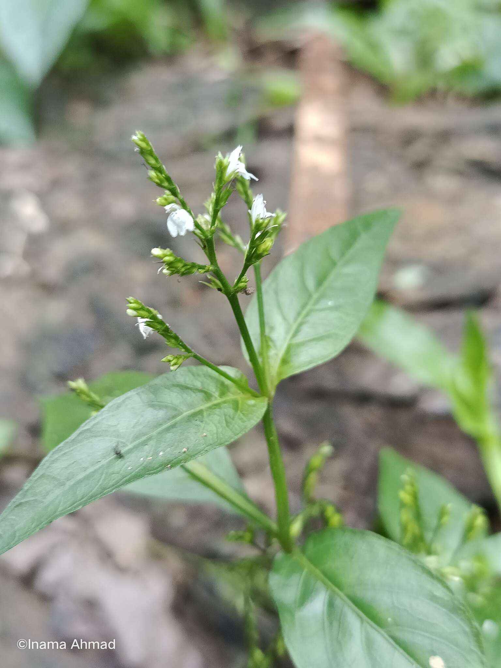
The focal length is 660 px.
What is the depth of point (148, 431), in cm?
14.3
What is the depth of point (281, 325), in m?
0.185
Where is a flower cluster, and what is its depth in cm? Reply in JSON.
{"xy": [205, 234], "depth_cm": 14.4}
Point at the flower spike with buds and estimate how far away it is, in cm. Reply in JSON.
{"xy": [178, 264], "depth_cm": 14.5}
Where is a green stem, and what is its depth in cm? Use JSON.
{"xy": [267, 417], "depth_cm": 16.6}
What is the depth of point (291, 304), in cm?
18.9
